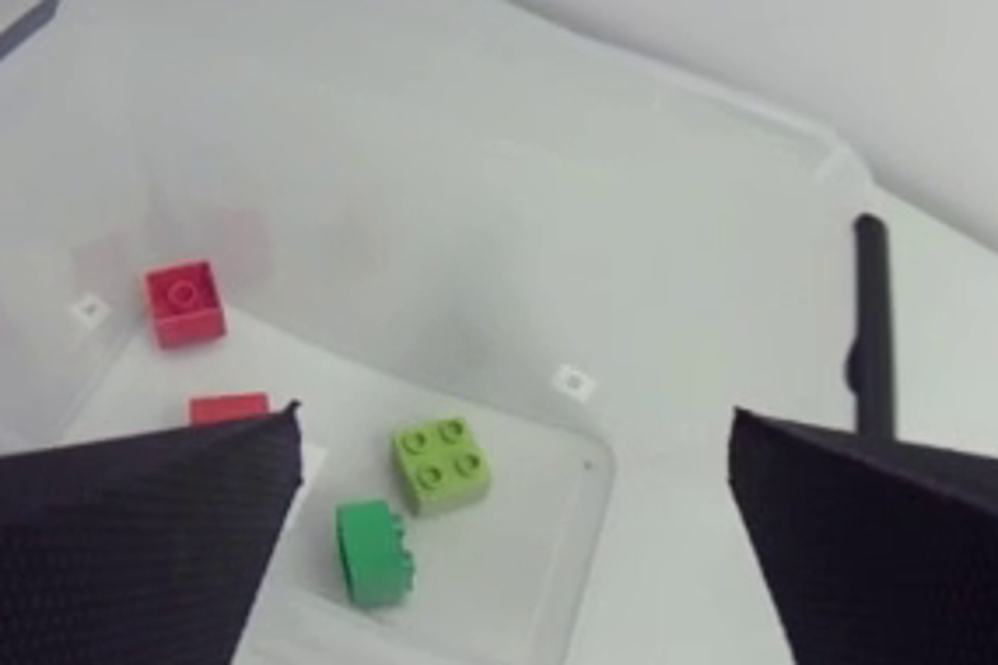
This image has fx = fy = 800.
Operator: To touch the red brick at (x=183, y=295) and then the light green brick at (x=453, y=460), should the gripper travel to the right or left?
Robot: right
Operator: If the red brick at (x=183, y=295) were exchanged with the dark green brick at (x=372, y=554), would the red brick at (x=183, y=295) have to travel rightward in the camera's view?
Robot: yes
